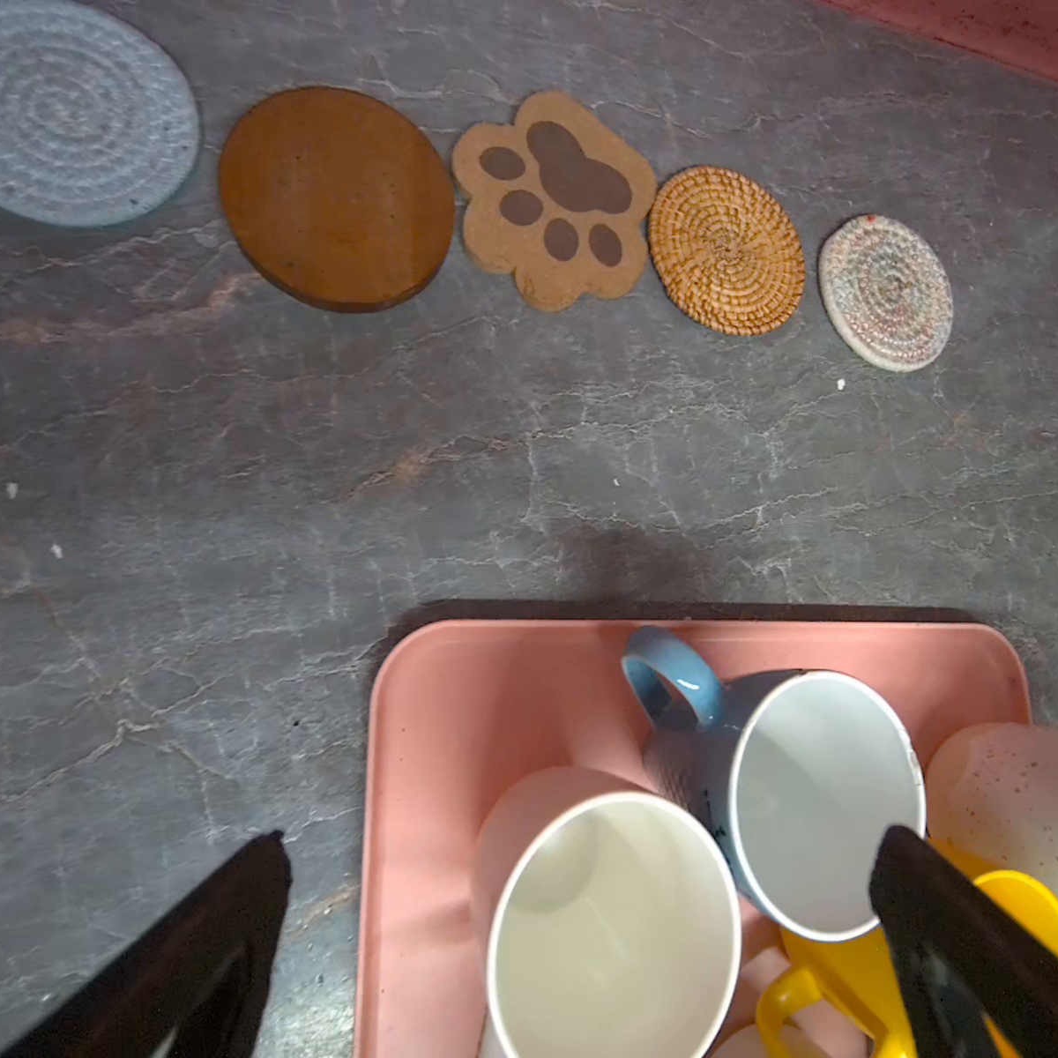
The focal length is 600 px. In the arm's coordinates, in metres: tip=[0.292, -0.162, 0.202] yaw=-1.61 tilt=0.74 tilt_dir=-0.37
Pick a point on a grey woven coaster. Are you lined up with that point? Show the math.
Grey woven coaster: pixel (52, 111)
Going straight down, the gripper lands at: (453, 741)
Error right in the image ≈ -0.189 m
Error up in the image ≈ 0.258 m
Image right, in the arm's axes = (cos(yaw), sin(yaw)) = (cos(-1.61), sin(-1.61)) = (-0.039, -0.999)
Image up, in the arm's axes = (-sin(yaw), cos(yaw)) = (0.999, -0.039)
Move = error right × image right + error up × image up = -0.189 × (-0.039, -0.999) + 0.258 × (0.999, -0.039) = (0.265, 0.179) m
New position = tip + move = (0.292, -0.162) + (0.265, 0.179) = (0.557, 0.017) m
Distance to move = √(0.265² + 0.179²) = 0.320 m
Lined up (within 0.02 m)? 0.320 ≥ 0.02, so no
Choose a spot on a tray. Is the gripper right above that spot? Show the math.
Tray: pixel (465, 715)
Going straight down, the gripper lands at: (453, 741)
Error right in the image ≈ 0.005 m
Error up in the image ≈ 0.010 m
Image right, in the arm's axes = (cos(yaw), sin(yaw)) = (cos(-1.61), sin(-1.61)) = (-0.039, -0.999)
Image up, in the arm's axes = (-sin(yaw), cos(yaw)) = (0.999, -0.039)
Move = error right × image right + error up × image up = 0.005 × (-0.039, -0.999) + 0.010 × (0.999, -0.039) = (0.010, -0.005) m
New position = tip + move = (0.292, -0.162) + (0.010, -0.005) = (0.302, -0.167) m
Distance to move = √(0.010² + (-0.005)²) = 0.011 m
Lined up (within 0.02 m)? 0.011 < 0.02, so yes
